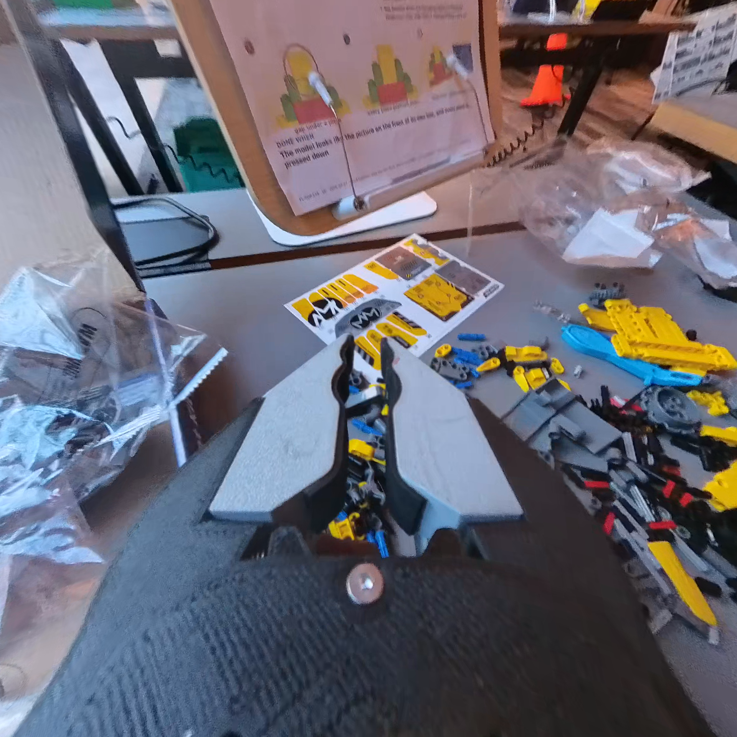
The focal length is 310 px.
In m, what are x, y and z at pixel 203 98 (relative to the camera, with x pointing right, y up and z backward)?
(-1.350, 2.209, -2.526)

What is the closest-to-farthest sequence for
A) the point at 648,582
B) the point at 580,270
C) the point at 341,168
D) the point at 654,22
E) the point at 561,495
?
the point at 561,495, the point at 648,582, the point at 341,168, the point at 580,270, the point at 654,22

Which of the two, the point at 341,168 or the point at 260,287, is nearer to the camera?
the point at 341,168

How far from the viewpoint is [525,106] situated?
2.838 m

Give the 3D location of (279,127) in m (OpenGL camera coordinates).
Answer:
(-0.066, 0.179, -0.229)

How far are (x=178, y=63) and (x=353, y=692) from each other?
166.5 centimetres

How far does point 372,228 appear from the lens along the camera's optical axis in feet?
1.257

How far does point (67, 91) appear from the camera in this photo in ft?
0.735

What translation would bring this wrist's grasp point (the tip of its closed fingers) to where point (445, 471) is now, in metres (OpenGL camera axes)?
(0.018, -0.039, 0.080)

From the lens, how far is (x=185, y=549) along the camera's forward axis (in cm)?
5.8

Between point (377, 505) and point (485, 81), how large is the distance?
0.449m

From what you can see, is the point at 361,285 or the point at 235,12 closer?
the point at 235,12

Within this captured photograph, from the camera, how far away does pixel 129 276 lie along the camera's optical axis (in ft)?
0.680

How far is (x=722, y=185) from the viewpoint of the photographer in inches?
19.67

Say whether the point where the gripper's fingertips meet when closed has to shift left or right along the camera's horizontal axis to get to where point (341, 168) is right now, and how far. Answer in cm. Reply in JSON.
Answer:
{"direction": "left", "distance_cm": 2.3}

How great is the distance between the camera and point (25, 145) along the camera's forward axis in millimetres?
221

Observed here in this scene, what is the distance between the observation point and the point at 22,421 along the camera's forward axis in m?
0.152

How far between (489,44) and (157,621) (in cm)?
51.1

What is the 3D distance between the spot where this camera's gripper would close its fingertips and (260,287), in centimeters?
20.5

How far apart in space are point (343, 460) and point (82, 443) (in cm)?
16.7

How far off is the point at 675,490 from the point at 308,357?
0.905 feet

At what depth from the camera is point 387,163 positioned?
28.6 centimetres

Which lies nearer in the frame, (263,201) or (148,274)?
(263,201)

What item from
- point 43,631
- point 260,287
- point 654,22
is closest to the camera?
point 43,631

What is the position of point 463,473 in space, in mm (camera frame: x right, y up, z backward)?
(22, -25, -72)

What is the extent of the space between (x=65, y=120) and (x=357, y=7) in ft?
0.744

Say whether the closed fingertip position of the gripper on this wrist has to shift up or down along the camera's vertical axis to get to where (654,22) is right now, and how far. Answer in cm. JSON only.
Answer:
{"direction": "up", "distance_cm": 144.5}
